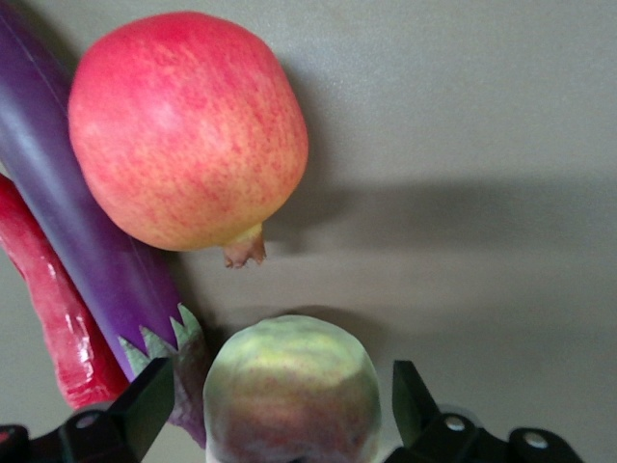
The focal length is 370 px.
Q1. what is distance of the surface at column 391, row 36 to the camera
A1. 148 millimeters

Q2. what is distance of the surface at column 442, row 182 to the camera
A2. 158 millimeters

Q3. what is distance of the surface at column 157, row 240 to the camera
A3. 116 millimeters

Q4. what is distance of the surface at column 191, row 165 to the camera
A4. 100 millimeters

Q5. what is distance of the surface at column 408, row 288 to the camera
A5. 171 millimeters

